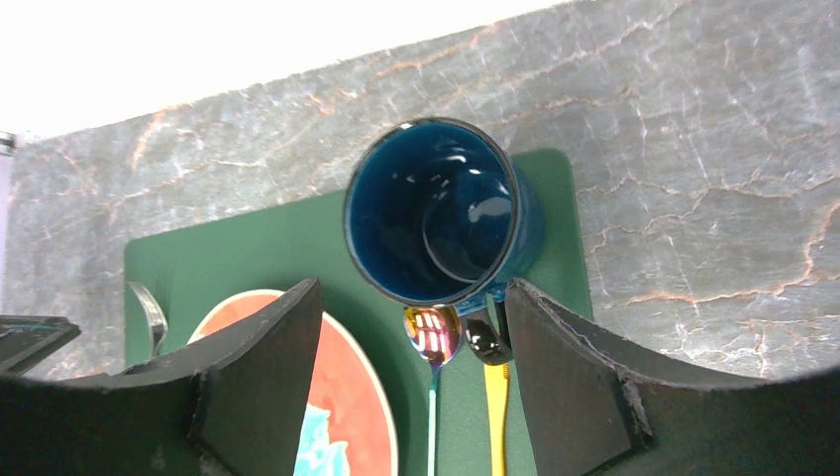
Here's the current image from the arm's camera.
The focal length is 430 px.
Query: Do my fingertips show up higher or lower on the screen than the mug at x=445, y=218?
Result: lower
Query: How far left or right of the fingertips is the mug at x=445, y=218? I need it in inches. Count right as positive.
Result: 0.7
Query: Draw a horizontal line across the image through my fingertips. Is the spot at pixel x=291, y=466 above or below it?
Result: below
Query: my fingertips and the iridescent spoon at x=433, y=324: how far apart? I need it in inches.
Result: 4.6
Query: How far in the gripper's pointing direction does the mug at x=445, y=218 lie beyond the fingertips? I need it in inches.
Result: 3.7
